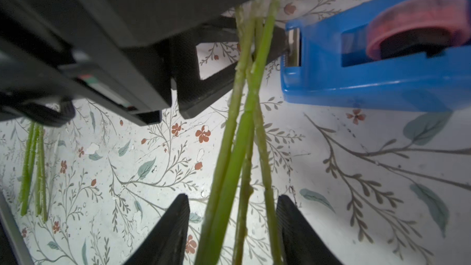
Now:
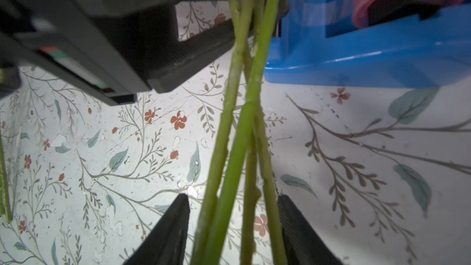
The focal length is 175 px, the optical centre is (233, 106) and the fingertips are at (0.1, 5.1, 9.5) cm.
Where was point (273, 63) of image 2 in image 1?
[292, 87]
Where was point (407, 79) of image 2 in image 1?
[421, 103]
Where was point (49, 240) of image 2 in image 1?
[80, 241]
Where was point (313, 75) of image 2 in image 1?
[330, 98]
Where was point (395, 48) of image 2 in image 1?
[406, 79]
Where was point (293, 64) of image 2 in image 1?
[311, 88]
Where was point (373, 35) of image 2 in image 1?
[385, 67]
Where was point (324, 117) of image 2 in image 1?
[341, 136]
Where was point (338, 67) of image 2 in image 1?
[353, 92]
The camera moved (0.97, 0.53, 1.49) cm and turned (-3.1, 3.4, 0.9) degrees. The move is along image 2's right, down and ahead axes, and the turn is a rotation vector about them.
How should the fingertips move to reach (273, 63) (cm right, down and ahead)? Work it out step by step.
Match in image 1: (292, 87)
Lens distortion: small, but non-square pixels can throw off triangulation
Depth by eye ≈ 11.4 cm
Right of the camera ≈ 2.6 cm
Down from the camera ≈ -2.6 cm
From the fingertips = (right, down, depth) − fingertips = (2.6, -2.6, 11.4) − (0.1, 5.1, 9.5) = (2.5, -7.7, 1.9) cm
Between the fingers? no
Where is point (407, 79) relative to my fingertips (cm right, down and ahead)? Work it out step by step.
Match in image 1: (421, 103)
Lens distortion: small, but non-square pixels can throw off triangulation
Depth by eye ≈ 9.6 cm
Right of the camera = (x − centre x) × depth ÷ focal length = (407 − 233) × 9.6 ÷ 175 = 9.5 cm
Down from the camera = (y − centre y) × depth ÷ focal length = (79 − 106) × 9.6 ÷ 175 = -1.5 cm
From the fingertips = (right, down, depth) − fingertips = (9.5, -1.5, 9.6) − (0.1, 5.1, 9.5) = (9.4, -6.6, 0.1) cm
Between the fingers? no
